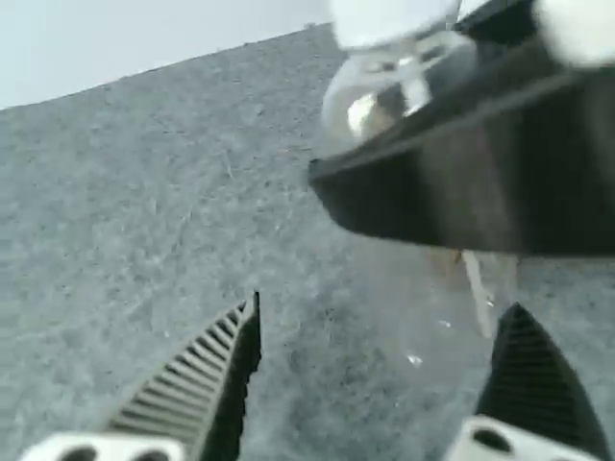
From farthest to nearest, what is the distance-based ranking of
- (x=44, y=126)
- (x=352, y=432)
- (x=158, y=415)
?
(x=44, y=126)
(x=352, y=432)
(x=158, y=415)

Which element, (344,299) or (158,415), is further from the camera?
(344,299)

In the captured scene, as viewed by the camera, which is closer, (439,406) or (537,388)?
(537,388)

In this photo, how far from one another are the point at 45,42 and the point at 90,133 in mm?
105

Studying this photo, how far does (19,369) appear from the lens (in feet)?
0.73

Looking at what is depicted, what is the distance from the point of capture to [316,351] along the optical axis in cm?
21.7

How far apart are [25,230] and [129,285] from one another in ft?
0.29

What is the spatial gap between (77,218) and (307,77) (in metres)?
0.19

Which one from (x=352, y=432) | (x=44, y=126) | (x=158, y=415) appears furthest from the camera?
(x=44, y=126)

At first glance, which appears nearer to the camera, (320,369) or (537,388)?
(537,388)

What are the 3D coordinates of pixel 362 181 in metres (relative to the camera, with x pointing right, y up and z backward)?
(0.010, 0.009, -0.078)

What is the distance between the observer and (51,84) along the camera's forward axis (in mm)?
369

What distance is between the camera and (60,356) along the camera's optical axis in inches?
8.89

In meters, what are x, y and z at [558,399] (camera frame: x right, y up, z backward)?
(0.049, -0.032, -0.084)

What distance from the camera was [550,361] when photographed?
0.10 metres

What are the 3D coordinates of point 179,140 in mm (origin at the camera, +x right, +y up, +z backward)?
(-89, 65, -304)

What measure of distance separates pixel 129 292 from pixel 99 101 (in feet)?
0.59

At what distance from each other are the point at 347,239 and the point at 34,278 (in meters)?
0.18

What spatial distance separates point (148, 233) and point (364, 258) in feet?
0.43

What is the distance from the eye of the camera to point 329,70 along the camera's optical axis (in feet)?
1.10

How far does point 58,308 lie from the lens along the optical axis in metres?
0.24

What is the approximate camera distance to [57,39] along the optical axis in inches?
14.02

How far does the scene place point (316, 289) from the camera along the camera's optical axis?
234 millimetres
